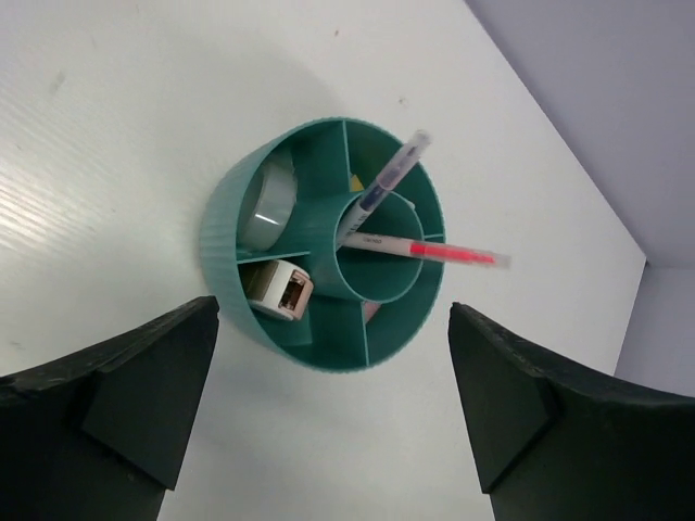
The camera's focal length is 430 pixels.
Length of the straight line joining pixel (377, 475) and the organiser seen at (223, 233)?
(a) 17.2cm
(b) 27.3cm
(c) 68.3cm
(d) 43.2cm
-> b
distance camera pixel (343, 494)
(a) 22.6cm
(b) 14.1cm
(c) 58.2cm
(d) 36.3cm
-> d
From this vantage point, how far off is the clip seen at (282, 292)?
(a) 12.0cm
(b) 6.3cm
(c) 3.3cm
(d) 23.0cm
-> d
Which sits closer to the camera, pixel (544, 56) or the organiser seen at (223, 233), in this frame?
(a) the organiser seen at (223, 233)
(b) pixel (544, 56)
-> a
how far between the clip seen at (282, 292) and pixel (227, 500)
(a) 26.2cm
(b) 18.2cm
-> b
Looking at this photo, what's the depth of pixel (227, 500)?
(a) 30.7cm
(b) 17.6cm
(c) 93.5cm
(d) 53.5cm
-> a
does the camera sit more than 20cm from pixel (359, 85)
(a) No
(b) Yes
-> b
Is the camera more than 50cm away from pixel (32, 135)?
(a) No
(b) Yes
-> a
